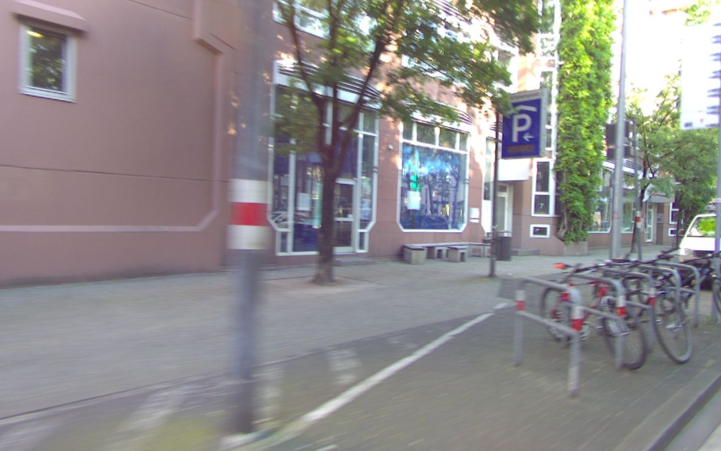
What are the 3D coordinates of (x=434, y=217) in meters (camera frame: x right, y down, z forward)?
(2.60, -0.27, 17.52)

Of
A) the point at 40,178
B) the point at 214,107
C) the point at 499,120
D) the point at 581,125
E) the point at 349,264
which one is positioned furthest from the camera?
the point at 581,125

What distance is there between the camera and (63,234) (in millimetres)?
9078

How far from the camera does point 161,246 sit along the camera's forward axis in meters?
10.4

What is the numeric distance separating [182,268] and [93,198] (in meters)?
2.35

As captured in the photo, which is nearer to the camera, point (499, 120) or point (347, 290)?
point (347, 290)

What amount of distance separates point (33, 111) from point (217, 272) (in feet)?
15.6

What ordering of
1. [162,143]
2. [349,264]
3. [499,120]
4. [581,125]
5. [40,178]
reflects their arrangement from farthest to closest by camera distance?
[581,125] → [349,264] → [499,120] → [162,143] → [40,178]

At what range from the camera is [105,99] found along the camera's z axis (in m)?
9.61

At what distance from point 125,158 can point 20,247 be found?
2.54 metres

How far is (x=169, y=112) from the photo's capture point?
10538 millimetres

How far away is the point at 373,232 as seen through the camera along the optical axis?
15.1m

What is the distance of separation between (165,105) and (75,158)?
220 cm

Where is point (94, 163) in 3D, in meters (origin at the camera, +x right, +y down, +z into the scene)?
(-5.31, -1.18, 9.50)

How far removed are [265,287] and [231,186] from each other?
3.32 m

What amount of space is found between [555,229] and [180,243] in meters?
15.4

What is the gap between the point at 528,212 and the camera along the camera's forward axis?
20.3m

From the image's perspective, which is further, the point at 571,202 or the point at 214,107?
the point at 571,202

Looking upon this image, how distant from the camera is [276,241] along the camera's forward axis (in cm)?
1255

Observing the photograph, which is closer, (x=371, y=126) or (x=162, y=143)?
(x=162, y=143)

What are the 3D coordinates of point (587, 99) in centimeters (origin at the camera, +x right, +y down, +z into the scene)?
(923, -491, 2034)

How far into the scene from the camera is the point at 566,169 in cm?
2010

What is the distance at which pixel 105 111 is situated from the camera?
9.60 meters
